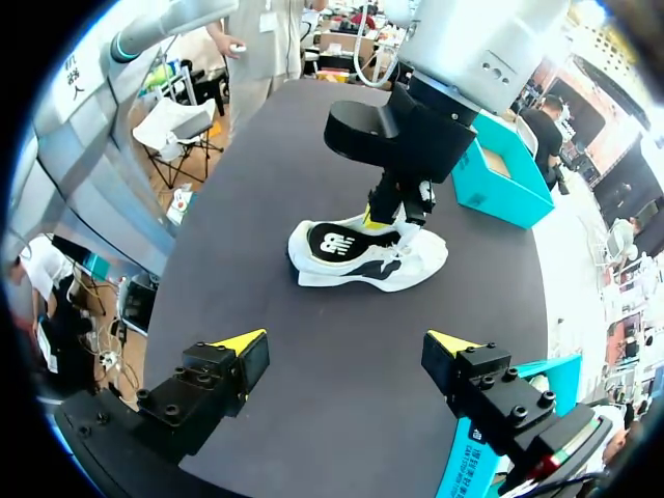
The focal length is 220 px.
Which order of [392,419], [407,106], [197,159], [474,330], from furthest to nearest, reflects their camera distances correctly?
[197,159]
[474,330]
[392,419]
[407,106]

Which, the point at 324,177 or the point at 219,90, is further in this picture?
the point at 219,90

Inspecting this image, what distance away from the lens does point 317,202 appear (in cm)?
45.0

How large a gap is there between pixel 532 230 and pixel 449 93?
0.70 meters

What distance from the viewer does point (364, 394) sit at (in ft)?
1.03

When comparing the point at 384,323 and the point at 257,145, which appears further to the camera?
the point at 257,145

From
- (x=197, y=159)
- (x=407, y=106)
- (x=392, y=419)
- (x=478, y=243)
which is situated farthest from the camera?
(x=197, y=159)

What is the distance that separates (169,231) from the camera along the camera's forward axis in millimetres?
629

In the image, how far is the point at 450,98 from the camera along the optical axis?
0.355 ft

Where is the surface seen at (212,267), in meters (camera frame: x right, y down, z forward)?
(-0.260, 0.023, 0.364)

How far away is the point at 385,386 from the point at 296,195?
0.42 metres

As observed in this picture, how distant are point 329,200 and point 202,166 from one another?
1564mm

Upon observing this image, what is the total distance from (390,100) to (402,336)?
0.35m

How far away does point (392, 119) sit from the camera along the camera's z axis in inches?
5.87

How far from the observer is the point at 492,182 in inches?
16.04

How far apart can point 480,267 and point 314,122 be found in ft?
1.99

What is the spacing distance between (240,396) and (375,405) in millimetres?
322

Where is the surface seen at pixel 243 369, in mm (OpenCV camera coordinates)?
(-43, 48, 75)

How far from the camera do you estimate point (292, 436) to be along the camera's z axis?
265 mm

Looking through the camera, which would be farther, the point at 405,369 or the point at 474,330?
the point at 474,330

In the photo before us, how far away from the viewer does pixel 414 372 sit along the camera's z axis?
1.104 feet

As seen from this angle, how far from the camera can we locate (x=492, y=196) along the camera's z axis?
0.45m

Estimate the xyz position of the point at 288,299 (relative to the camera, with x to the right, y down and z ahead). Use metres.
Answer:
(-0.101, 0.076, 0.364)
